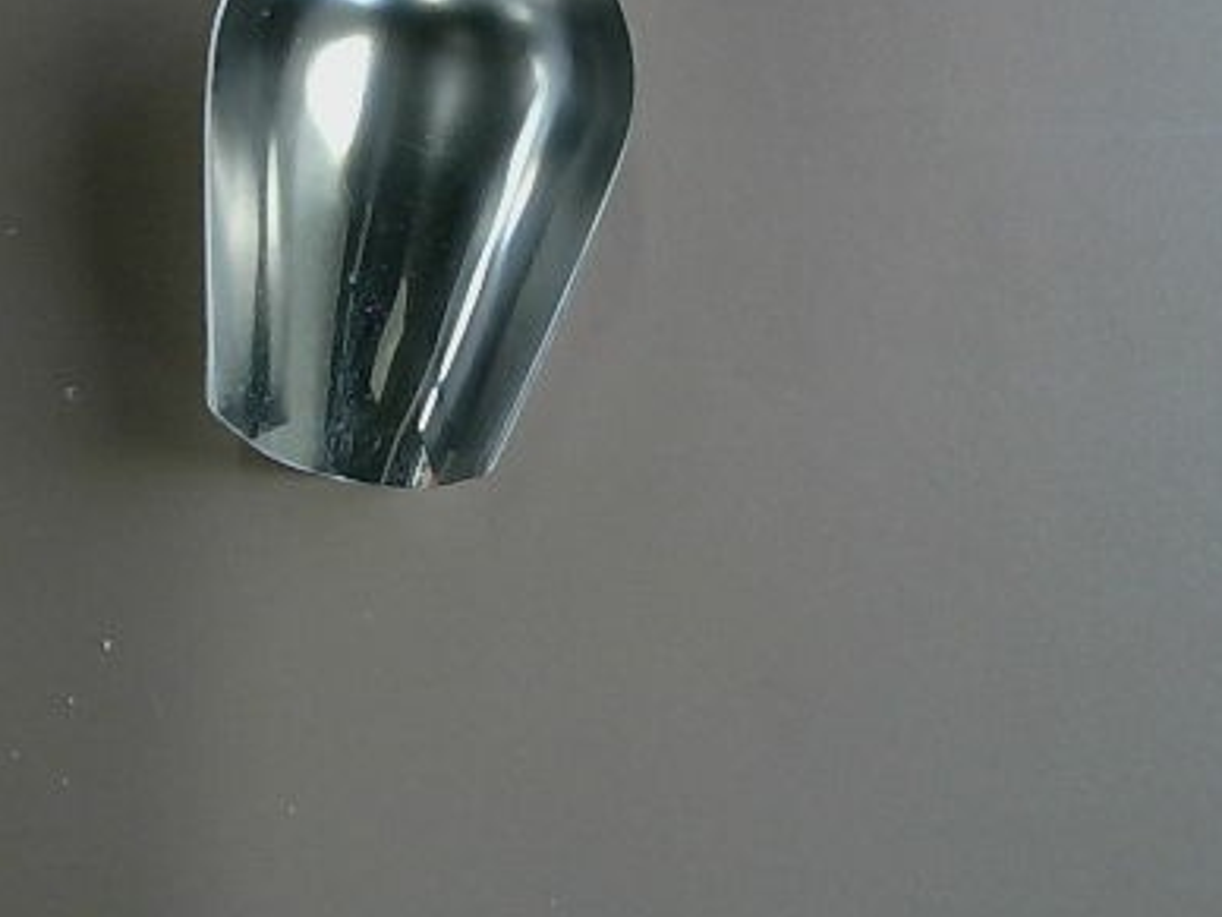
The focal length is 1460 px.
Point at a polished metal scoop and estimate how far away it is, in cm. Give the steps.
Position in the image: (411, 256)
Edge pixels: (215, 23), (625, 23)
Span in the image = 625 - 215 = 410 px
True span ≈ 9.1 cm
Depth = focal length * true span / span in the image = 1460 * 9.1 / 410 = 32.4 cm
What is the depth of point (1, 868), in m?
0.36
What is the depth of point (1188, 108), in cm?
37.2
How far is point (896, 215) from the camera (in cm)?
36.9
